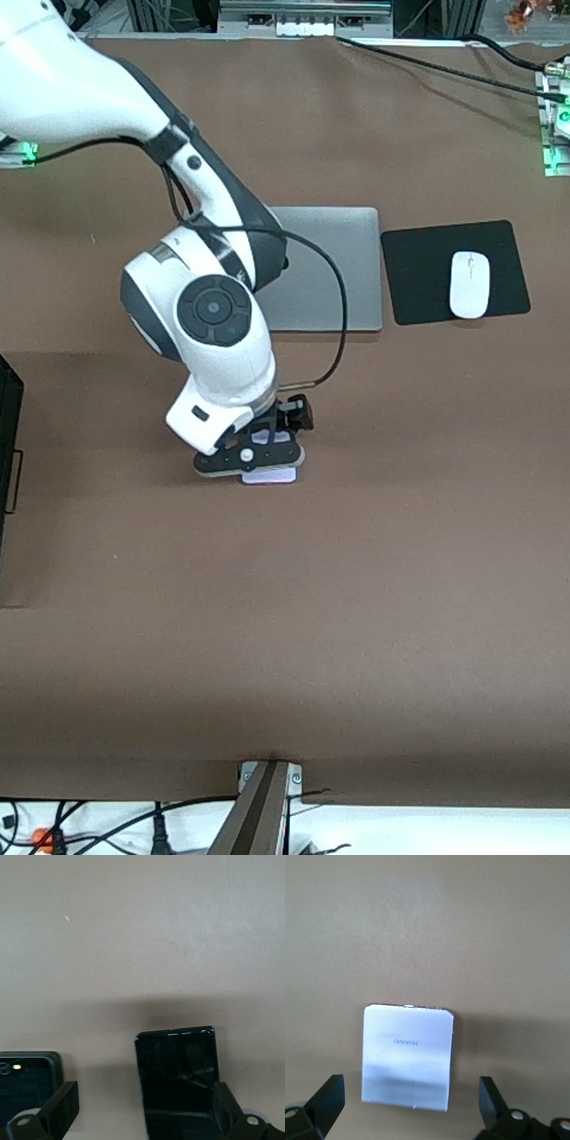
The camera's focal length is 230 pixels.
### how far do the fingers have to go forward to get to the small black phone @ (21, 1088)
The small black phone @ (21, 1088) is 49 mm ahead.

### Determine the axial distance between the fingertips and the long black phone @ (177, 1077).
Roughly 38 mm ahead of the tips.

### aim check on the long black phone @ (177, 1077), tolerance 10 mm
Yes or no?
no

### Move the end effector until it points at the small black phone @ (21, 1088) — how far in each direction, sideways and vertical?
Just 121 mm to the left and 25 mm down.

